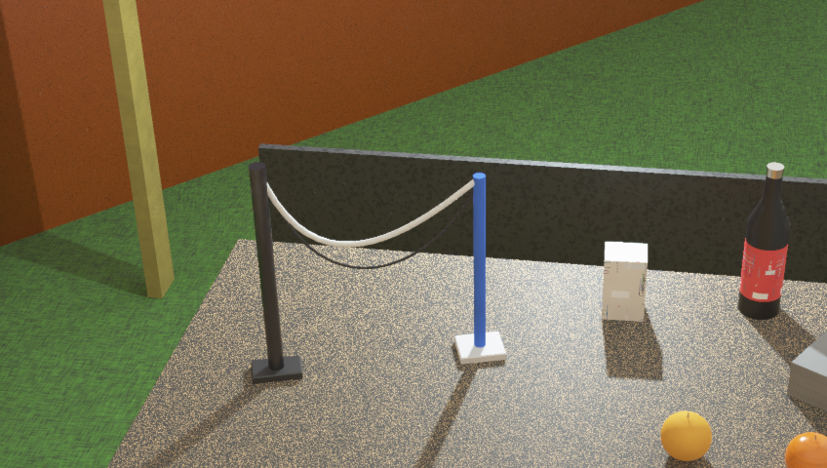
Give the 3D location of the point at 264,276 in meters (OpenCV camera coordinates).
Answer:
(-0.251, 0.072, 2.316)

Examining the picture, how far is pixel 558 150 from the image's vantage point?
4996 millimetres

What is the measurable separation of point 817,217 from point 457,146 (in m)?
2.35

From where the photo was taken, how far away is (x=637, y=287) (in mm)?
2503

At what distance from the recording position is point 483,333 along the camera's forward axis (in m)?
2.44

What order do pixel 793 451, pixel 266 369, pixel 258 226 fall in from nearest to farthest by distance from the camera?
pixel 793 451
pixel 258 226
pixel 266 369

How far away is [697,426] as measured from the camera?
216.5 centimetres

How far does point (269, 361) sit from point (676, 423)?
715 mm

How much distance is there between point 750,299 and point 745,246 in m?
0.10

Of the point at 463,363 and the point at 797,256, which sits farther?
the point at 797,256

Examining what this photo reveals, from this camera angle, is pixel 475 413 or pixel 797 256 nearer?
pixel 475 413

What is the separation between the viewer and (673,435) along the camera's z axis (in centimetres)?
216.6

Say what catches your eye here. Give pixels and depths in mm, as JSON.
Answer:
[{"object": "box", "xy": [624, 281], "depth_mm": 2501}]

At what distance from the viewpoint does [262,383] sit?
241.0cm

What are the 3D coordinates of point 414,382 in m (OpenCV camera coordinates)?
(0.003, 0.260, 2.400)

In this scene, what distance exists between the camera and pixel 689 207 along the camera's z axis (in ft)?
9.34

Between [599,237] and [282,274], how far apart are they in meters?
0.69

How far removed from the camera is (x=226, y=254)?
4433 mm
